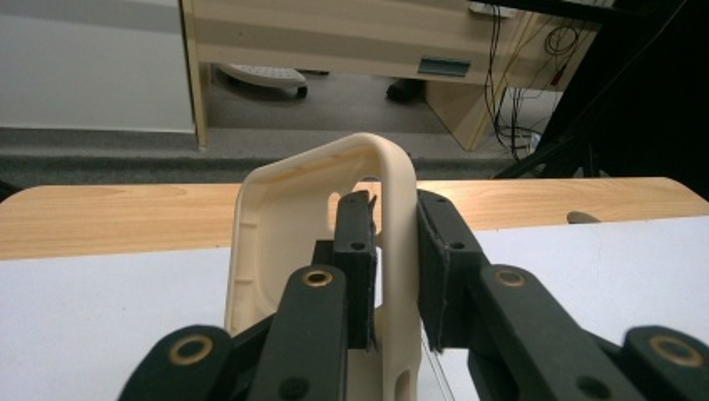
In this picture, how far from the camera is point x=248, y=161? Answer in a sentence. It's about 134.8 cm away.
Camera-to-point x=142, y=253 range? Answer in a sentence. It's 24.7 cm away.
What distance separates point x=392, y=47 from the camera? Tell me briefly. Maybe 128.6 cm.
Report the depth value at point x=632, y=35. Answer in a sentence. That's 111.6 cm.
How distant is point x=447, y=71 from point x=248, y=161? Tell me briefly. Roughly 84.0 cm.
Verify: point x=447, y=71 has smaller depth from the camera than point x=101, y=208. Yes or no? No
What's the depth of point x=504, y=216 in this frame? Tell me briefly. About 39.1 cm.
